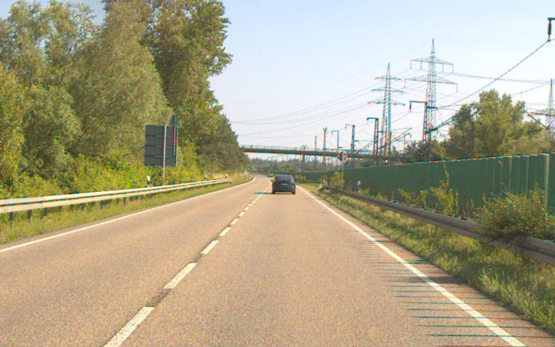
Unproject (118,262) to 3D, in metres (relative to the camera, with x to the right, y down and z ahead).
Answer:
(-2.65, 1.42, 17.73)

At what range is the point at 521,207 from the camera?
15.6 m

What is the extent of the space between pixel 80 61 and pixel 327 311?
192 feet

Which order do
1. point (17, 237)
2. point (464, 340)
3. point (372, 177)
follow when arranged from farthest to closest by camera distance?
point (372, 177) → point (17, 237) → point (464, 340)

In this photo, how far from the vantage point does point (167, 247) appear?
21.4 metres

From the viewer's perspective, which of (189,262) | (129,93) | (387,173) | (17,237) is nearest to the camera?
(189,262)

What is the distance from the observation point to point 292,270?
16.9m

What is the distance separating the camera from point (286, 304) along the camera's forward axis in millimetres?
12463

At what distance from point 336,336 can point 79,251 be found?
10573 mm

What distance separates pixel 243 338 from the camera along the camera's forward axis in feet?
32.8

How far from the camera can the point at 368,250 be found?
21.7 meters

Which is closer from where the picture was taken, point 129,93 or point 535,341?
point 535,341

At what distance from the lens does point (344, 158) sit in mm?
68889

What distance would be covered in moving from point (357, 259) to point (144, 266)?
4.18 m

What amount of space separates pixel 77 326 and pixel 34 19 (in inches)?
2141

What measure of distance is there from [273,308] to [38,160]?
162 ft

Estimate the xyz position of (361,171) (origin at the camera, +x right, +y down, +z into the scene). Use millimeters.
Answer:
(4239, -101, 53014)

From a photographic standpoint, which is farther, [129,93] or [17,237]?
[129,93]

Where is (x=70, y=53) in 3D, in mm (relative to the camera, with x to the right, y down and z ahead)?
(-13184, -7278, 67762)

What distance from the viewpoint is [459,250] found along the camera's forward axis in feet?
65.0

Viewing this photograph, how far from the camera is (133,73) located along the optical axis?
2681 inches

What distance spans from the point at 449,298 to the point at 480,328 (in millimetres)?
2477

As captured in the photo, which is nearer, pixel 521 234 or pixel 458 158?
pixel 521 234
